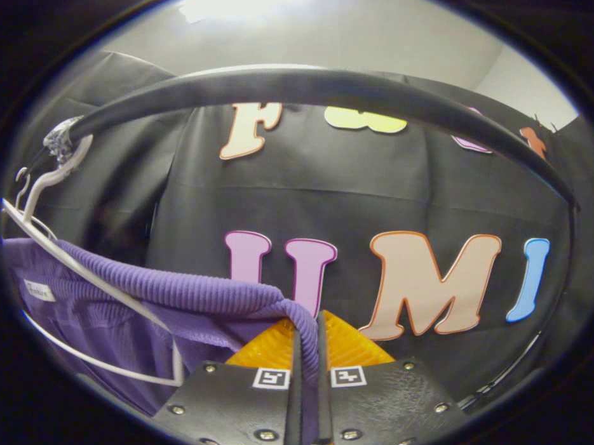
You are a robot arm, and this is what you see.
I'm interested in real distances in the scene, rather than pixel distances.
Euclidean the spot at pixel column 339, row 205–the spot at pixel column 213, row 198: 37 centimeters
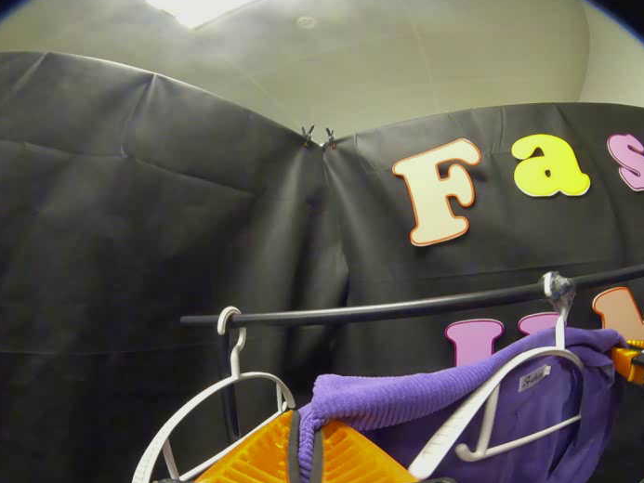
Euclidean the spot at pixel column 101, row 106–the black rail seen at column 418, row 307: 68 centimeters
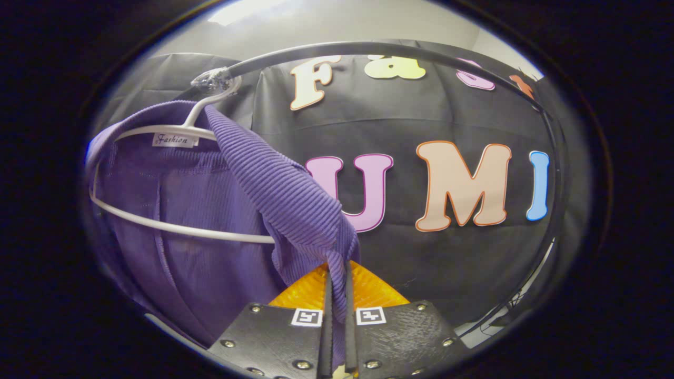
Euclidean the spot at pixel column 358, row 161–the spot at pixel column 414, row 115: 26 centimeters
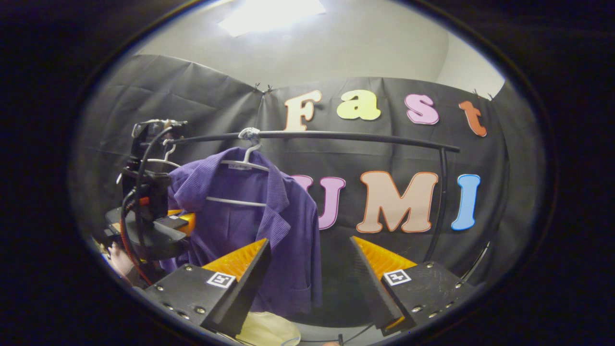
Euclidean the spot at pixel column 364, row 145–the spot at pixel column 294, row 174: 40 centimeters
